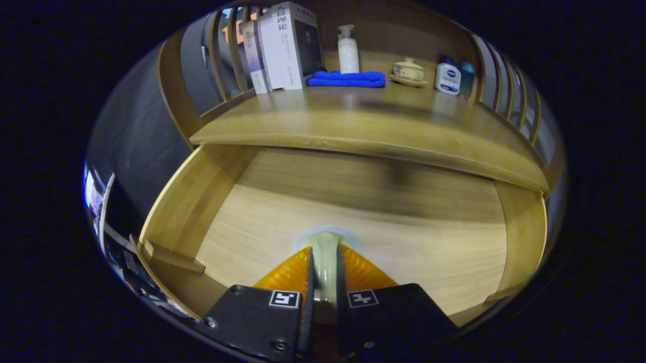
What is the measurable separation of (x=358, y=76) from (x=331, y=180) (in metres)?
0.22

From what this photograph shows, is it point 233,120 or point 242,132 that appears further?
point 233,120

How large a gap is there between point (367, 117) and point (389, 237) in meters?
0.15

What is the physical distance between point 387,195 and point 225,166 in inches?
9.88

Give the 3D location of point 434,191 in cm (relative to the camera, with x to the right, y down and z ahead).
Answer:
(16.2, 1.3, 20.8)

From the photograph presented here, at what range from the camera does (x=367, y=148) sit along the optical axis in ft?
0.34

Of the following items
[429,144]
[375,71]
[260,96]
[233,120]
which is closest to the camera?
[429,144]

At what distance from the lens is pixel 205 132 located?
157mm

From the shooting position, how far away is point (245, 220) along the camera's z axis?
0.670 feet

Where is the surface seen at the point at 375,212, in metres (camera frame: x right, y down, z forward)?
(0.061, 0.041, 0.199)

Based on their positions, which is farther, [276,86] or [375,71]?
[375,71]

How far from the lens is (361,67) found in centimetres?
29.4

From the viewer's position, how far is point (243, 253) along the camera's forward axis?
0.558ft

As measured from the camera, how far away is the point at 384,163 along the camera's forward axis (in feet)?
0.84

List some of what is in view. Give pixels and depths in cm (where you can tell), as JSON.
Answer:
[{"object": "white-and-blue bottle", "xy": [447, 76]}, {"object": "white pump bottle", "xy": [348, 51]}, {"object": "drawer", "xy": [192, 201], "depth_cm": 16.3}, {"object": "countertop", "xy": [364, 125], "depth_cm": 11.5}, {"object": "small lidded cup", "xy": [409, 72]}, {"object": "folded blue cloth", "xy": [348, 78], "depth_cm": 22.5}]

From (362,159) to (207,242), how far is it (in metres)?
0.30

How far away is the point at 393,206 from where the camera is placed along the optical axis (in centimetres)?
20.1

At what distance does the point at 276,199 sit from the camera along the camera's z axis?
225mm
